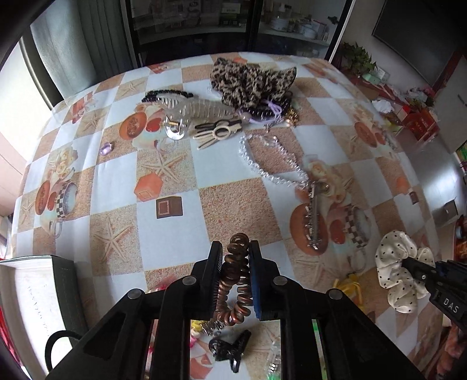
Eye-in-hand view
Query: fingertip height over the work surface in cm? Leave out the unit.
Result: 2.2
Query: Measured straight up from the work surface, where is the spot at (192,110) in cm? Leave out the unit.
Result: 2.1
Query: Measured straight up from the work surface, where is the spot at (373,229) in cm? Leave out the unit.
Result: 0.0
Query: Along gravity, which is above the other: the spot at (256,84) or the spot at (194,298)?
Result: spot at (194,298)
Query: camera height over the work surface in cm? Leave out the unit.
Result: 15.6
